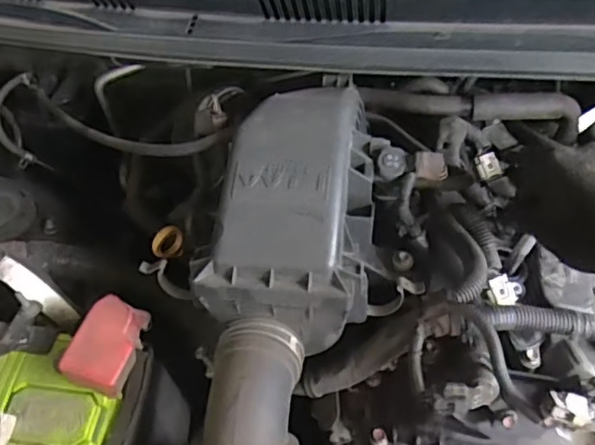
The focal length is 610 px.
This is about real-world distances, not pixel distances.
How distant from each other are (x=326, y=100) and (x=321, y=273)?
152 millimetres

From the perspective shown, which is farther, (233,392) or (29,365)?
(29,365)

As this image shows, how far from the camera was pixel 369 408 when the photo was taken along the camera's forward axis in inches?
20.53

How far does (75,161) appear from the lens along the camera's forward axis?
813 mm

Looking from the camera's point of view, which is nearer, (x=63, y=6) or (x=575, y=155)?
(x=575, y=155)

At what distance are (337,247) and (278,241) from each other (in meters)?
0.047

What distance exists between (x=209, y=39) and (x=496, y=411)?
1.321 feet

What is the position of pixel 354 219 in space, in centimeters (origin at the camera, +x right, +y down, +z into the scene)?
(4.8, -0.3, 51.5)

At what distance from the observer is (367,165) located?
1.681 feet

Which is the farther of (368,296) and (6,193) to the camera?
(6,193)

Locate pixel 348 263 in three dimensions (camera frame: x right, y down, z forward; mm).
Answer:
(41, 33, 494)

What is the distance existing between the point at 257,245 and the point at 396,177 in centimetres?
13.0

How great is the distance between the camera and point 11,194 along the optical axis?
0.731 meters

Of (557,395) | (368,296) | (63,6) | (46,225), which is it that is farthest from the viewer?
(46,225)

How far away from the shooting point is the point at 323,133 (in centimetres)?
50.4

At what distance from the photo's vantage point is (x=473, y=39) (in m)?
0.519

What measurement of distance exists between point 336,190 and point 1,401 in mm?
325

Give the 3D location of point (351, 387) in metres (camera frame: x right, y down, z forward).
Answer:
(0.047, 0.146, 0.537)

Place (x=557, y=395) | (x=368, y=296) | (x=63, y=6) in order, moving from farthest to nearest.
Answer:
(x=63, y=6)
(x=368, y=296)
(x=557, y=395)

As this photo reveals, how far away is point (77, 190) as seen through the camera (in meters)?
0.814

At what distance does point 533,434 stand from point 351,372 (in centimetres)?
15.0

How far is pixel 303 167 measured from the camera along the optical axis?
0.495 meters

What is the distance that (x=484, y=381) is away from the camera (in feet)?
1.519
